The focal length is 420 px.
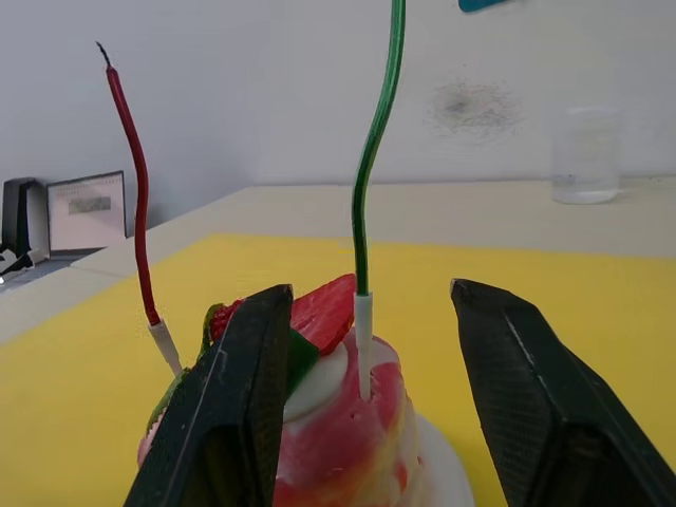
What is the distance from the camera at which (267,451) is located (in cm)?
6.9

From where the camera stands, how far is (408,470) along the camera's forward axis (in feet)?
0.44

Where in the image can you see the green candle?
[372, 158]

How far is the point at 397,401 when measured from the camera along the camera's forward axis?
11.6 cm

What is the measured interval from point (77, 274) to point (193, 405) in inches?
23.33

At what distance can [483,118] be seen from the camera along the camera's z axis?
567 millimetres

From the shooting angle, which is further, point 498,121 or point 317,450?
point 498,121

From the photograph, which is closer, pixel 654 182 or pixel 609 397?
pixel 609 397

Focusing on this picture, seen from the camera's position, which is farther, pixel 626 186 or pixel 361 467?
pixel 626 186

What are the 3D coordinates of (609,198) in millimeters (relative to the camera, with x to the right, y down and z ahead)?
(274, -59, 420)

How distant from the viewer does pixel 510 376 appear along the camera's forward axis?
0.227ft

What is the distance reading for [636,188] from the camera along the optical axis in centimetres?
44.3

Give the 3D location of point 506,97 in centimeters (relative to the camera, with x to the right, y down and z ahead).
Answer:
(21.8, -20.6, 54.0)

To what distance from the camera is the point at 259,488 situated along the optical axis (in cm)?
6.6

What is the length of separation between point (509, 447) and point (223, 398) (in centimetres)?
4.8

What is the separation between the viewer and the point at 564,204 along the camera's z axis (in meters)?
0.44

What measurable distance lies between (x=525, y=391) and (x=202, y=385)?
50mm

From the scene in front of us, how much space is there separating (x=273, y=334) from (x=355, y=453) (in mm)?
46
